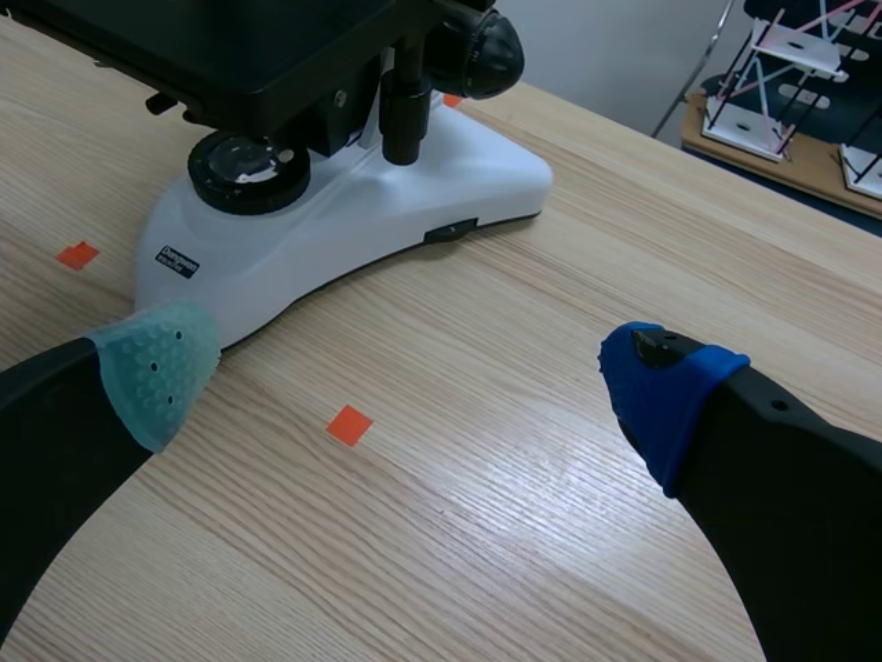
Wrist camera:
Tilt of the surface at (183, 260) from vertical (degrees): 72 deg
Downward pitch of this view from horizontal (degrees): 56 deg
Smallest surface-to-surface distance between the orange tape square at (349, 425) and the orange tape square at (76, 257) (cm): 19.6cm
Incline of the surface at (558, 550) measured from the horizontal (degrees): 0 deg
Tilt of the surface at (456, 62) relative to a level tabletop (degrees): 76 deg
